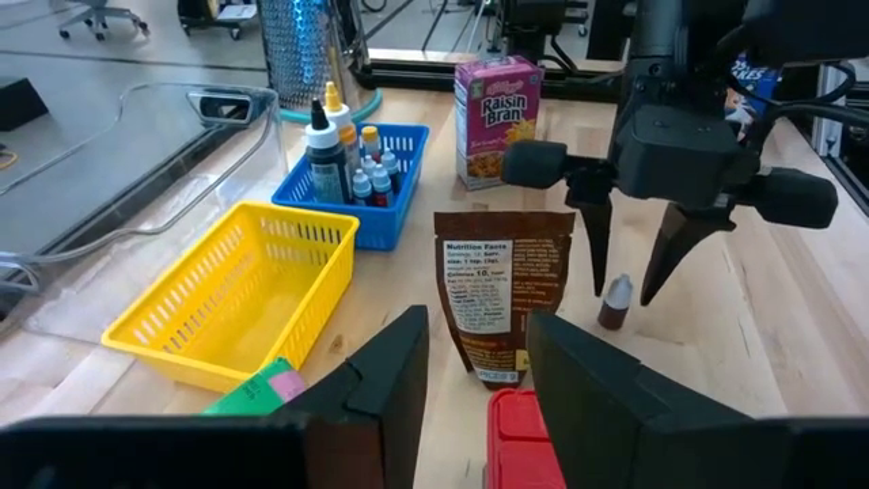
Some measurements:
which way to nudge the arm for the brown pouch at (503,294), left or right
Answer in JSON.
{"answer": "right"}
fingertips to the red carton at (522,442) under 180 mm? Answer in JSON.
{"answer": true}
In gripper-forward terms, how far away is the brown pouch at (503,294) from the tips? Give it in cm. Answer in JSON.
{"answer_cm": 14.4}
